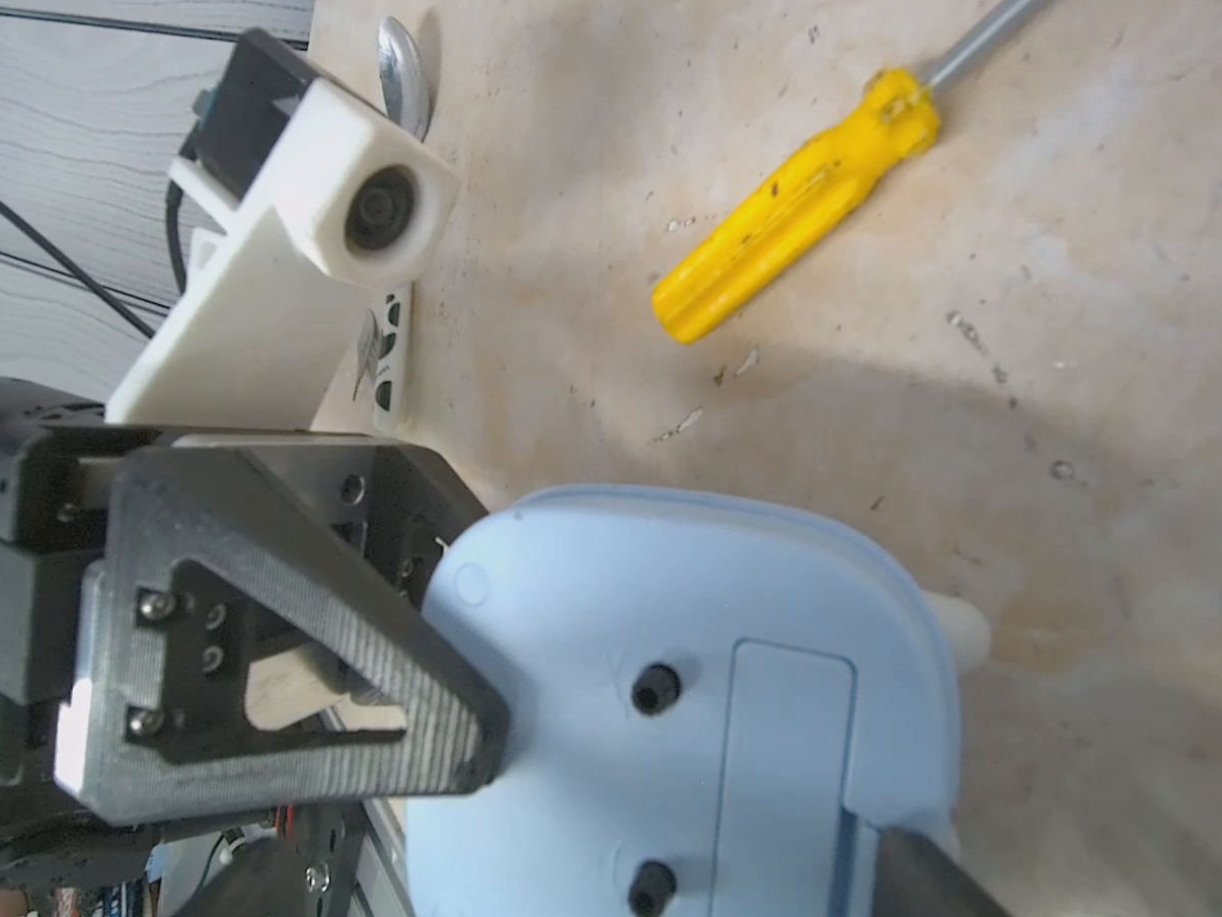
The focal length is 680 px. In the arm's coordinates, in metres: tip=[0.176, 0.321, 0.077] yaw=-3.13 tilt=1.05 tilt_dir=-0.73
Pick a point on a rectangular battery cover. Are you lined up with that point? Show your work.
Rectangular battery cover: at (782, 761)
Going straight down, the gripper lands at: (656, 826)
Error right in the image ≈ 0.017 m
Error up in the image ≈ 0.011 m
Image right, in the arm's axes = (cos(yaw), sin(yaw)) = (cos(-3.13), sin(-3.13)) = (-1.000, -0.012)
Image up, in the arm's axes = (-sin(yaw), cos(yaw)) = (0.012, -1.000)
Move = error right * image right + error up * image up = 0.017 * (-1.000, -0.012) + 0.011 * (0.012, -1.000) = (-0.017, -0.011) m
Target = tip + move = (0.176, 0.321) + (-0.017, -0.011) = (0.159, 0.310) m
Length of the move = sqrt((-0.017)^2 + (-0.011)^2) = 0.02025 m
Lined up (within 0.02 m)? 0.02025 >= 0.02, so no
